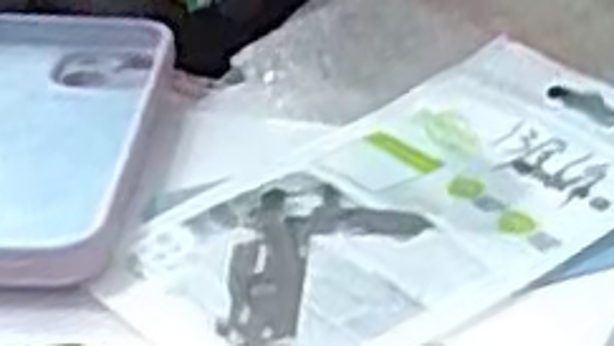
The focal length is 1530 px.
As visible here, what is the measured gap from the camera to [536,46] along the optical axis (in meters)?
0.440

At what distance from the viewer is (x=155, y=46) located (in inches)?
18.52

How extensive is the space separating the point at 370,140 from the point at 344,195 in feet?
0.095

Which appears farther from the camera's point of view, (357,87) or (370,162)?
(357,87)

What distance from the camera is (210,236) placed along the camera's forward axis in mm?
370

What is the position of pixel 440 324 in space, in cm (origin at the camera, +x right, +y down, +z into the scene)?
(2.9, 3.3, 34.1)

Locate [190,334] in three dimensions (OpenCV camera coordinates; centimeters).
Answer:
(-2.6, 3.6, 34.1)

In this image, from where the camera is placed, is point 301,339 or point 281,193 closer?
point 301,339

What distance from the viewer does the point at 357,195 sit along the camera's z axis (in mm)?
385

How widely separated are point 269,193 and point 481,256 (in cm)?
5.7

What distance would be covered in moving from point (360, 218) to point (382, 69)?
0.077 metres

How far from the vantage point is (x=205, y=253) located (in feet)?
1.195

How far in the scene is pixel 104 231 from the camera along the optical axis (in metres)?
0.373

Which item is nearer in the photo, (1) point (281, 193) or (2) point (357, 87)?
(1) point (281, 193)

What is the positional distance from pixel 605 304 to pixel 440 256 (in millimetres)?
39

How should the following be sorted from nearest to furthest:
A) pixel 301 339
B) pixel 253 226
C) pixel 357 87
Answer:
pixel 301 339
pixel 253 226
pixel 357 87

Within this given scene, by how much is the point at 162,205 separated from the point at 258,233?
30 mm

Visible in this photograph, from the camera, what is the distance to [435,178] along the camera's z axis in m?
0.390

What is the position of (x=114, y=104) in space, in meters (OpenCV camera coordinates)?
(-0.057, -0.020, 0.450)

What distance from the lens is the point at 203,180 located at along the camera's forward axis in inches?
15.62

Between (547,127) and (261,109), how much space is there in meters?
0.082

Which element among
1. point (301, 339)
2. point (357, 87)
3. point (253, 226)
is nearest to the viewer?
point (301, 339)

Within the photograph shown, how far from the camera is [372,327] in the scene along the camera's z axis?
1.123ft
